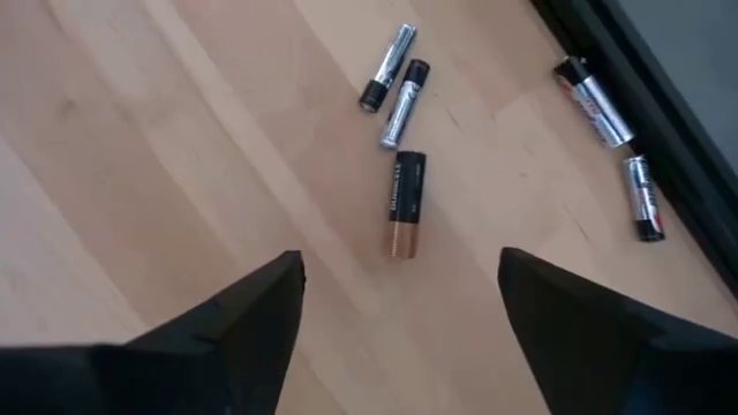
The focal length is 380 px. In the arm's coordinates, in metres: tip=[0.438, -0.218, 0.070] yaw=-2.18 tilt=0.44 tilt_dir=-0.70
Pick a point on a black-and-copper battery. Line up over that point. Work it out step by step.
Black-and-copper battery: pixel (405, 202)
Spot straight below the gripper: (383, 258)
Error right in the image: about 0.009 m
Error up in the image: about 0.026 m
Image right, in the arm's axes = (cos(yaw), sin(yaw)) = (cos(-2.18), sin(-2.18)) = (-0.572, -0.820)
Image up, in the arm's axes = (-sin(yaw), cos(yaw)) = (0.820, -0.572)
Move = error right * image right + error up * image up = 0.009 * (-0.572, -0.820) + 0.026 * (0.820, -0.572) = (0.016, -0.022) m
Goal = tip + move = (0.438, -0.218) + (0.016, -0.022) = (0.454, -0.240) m
Distance to move = sqrt(0.016^2 + (-0.022)^2) = 0.027 m
Lined up before the move (within 0.02 m)? 0.027 >= 0.02, so no
